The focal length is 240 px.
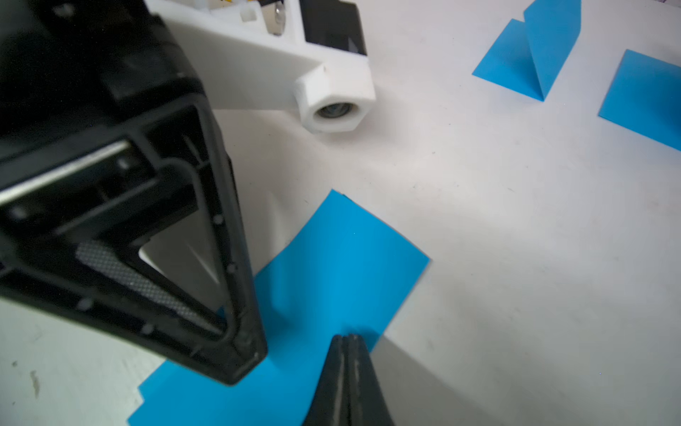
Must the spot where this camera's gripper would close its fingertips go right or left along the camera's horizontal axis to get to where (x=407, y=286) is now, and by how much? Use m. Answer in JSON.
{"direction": "right", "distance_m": 0.030}

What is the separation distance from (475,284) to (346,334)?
0.213 ft

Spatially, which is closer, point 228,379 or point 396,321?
point 228,379

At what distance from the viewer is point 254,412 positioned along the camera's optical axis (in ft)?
0.295

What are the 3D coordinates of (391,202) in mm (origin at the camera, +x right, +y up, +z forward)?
(27, 5, 135)

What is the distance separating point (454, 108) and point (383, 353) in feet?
0.524

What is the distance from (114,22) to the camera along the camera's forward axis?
61 mm

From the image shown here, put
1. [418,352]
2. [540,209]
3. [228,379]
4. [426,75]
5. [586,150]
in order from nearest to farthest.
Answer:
[228,379]
[418,352]
[540,209]
[586,150]
[426,75]

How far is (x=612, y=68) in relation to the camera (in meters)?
0.204

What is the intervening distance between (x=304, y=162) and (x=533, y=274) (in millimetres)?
134

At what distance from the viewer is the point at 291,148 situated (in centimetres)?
15.3

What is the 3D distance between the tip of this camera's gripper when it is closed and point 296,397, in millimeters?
25

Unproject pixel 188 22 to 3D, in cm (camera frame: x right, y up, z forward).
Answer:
(-4.6, 5.2, 7.1)

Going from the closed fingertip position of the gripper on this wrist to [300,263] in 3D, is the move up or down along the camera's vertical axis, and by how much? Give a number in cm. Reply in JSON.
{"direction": "up", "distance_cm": 2.7}

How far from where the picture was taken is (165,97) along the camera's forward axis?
6.4cm

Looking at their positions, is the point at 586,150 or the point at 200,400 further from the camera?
the point at 586,150

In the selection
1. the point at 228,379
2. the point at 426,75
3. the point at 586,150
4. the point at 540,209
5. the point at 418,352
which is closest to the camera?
the point at 228,379

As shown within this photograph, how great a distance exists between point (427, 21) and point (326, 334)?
282mm

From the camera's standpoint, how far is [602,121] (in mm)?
171

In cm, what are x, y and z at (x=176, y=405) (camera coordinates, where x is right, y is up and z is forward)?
(-6.3, -6.8, 9.0)

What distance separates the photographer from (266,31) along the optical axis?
9.0 cm

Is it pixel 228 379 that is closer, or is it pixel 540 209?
pixel 228 379

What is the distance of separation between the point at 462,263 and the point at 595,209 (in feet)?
0.294

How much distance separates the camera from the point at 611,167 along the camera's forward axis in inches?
5.93

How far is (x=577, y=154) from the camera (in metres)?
0.155

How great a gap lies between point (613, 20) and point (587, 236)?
0.277m

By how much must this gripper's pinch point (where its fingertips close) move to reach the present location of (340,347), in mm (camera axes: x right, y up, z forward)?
(-1, 6, -11)
